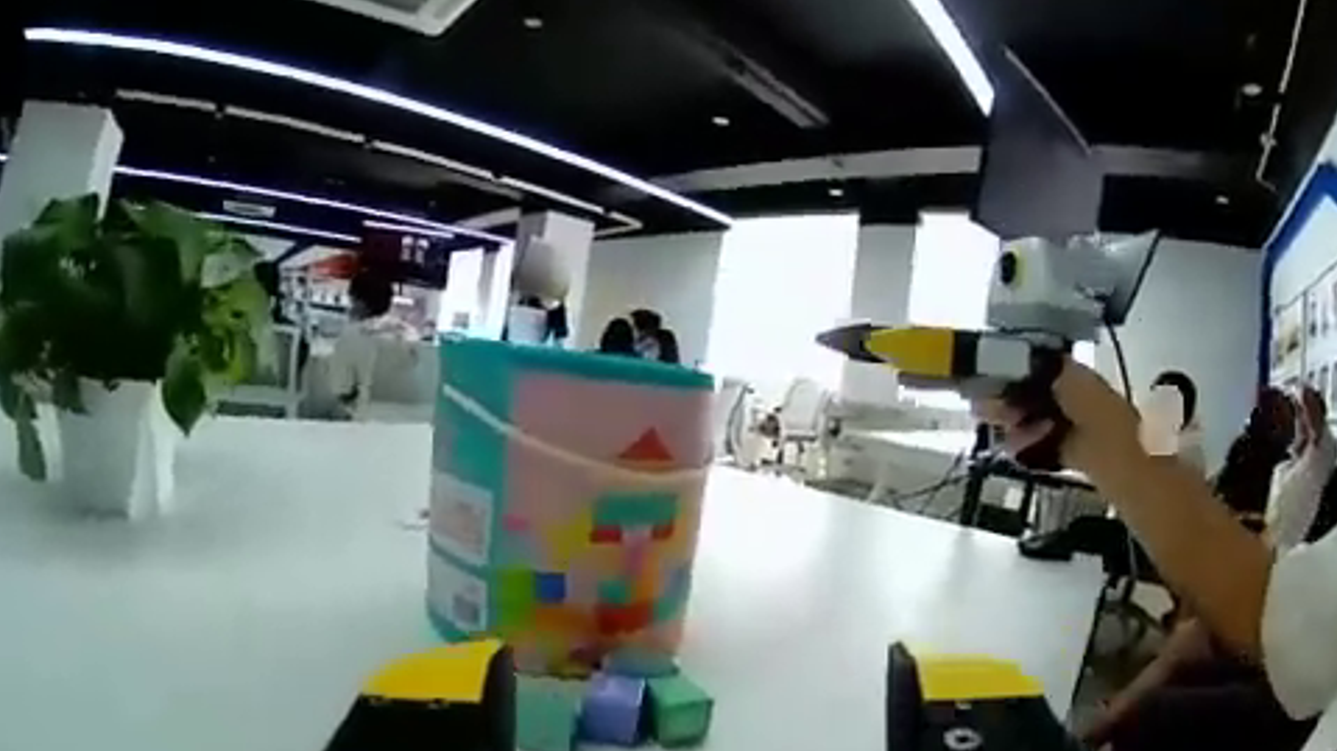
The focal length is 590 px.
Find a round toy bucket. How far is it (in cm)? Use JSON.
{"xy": [570, 456], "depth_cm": 31.9}
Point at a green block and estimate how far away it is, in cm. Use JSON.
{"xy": [682, 704], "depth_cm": 27.6}
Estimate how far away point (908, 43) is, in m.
2.765
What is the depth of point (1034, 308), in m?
0.324
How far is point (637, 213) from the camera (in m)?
6.113
